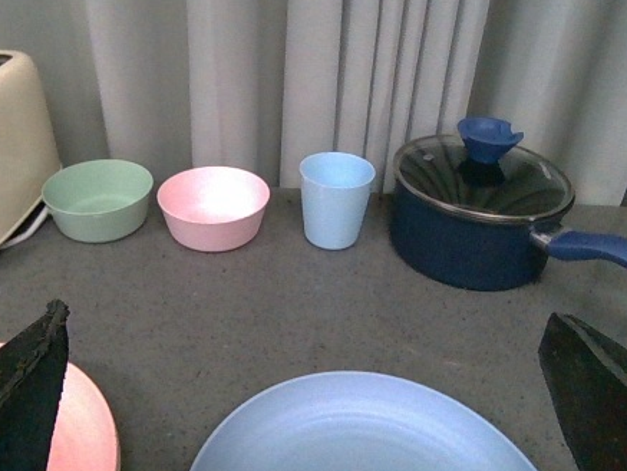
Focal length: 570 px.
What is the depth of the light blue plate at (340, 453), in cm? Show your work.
True span ≈ 20.5 cm
Edges: (198, 455), (522, 455)
Span in the image = 522 − 198 = 324 px
Depth = focal length × true span / span in the image = 570 × 20.5 / 324 = 36.1 cm
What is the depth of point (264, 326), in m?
0.49
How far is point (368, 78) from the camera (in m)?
0.62
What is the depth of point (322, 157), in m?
0.61
